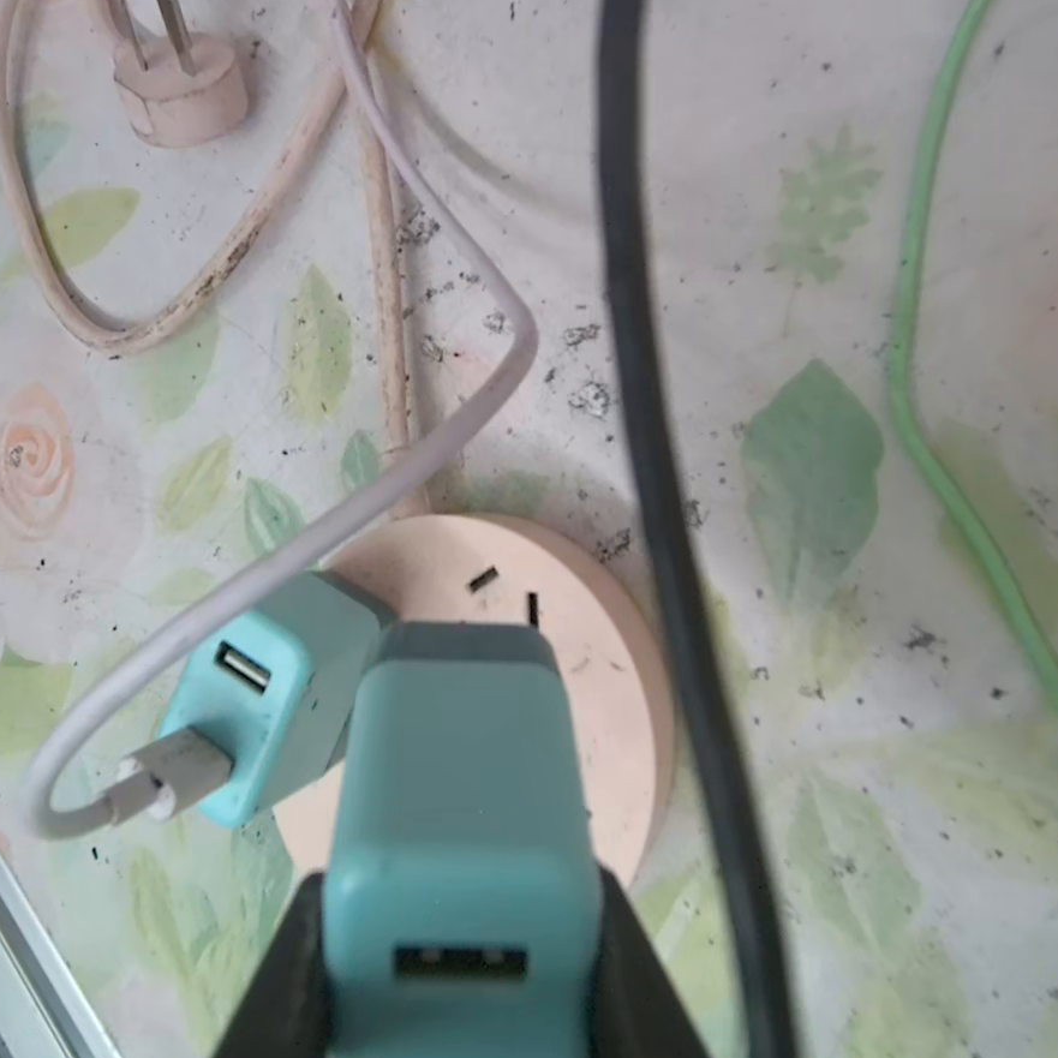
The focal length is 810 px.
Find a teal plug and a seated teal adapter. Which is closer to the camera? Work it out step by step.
Teal plug: pixel (268, 685), depth ~ 15.5 cm
Seated teal adapter: pixel (460, 895), depth ~ 7.3 cm
Comparison: 7.3 < 15.5
Closer: seated teal adapter
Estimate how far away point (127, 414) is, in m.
0.27
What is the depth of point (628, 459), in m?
0.20
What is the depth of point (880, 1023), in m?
0.18
